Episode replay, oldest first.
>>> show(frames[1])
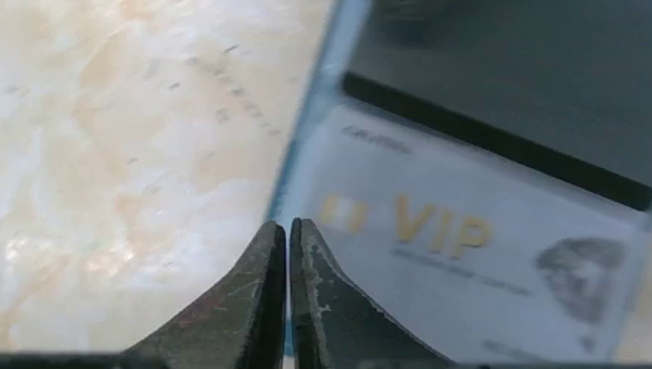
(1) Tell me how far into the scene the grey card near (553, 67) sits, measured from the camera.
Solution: 16.5 centimetres
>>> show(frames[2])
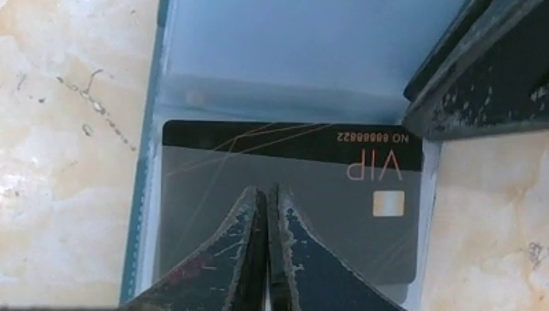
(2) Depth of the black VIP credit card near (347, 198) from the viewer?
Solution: 19.4 centimetres
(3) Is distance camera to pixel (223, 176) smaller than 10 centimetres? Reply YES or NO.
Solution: NO
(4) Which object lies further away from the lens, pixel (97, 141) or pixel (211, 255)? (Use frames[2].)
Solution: pixel (97, 141)
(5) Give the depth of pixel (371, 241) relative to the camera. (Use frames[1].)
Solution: 16.9 centimetres
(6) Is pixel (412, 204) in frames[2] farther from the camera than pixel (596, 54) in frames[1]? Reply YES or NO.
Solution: YES
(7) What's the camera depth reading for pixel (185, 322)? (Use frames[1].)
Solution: 8.9 centimetres
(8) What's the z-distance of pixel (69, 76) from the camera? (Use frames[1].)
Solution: 18.0 centimetres
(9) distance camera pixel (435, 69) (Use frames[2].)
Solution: 17.1 centimetres
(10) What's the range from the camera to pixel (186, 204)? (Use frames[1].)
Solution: 18.5 centimetres
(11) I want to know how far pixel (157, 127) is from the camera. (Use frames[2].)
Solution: 18.2 centimetres
